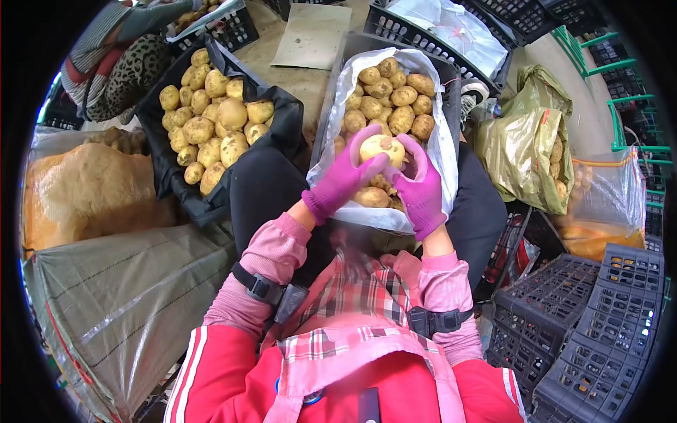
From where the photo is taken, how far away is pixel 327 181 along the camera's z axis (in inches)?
11.94

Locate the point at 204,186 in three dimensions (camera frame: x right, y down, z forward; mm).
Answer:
(-359, -104, 448)

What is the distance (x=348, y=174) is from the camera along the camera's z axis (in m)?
0.293

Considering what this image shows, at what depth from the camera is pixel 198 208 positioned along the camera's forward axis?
0.416 m

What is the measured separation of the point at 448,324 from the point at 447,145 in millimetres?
399

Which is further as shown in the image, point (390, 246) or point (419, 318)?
point (390, 246)

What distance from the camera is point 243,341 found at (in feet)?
0.775

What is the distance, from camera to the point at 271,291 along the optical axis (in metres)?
0.306

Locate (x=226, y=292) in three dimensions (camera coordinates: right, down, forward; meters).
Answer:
(-0.182, 0.096, 0.278)

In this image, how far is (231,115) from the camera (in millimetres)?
425

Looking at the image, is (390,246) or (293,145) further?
(390,246)

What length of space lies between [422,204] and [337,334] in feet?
0.706

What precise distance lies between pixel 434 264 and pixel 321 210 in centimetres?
19.0

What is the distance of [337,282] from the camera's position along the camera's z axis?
1.364ft

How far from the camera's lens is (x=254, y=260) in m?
0.291

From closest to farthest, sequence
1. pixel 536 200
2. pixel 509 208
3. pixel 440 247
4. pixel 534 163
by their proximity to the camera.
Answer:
pixel 440 247, pixel 534 163, pixel 536 200, pixel 509 208

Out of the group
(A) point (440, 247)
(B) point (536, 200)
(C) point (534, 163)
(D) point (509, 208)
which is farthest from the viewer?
(D) point (509, 208)

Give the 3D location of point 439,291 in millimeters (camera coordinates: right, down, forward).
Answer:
(143, 99, 307)

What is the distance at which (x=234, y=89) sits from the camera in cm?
41.0

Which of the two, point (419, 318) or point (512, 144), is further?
point (512, 144)

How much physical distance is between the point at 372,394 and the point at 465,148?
60.1 centimetres

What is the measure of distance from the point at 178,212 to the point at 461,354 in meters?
0.944

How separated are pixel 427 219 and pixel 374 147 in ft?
0.429
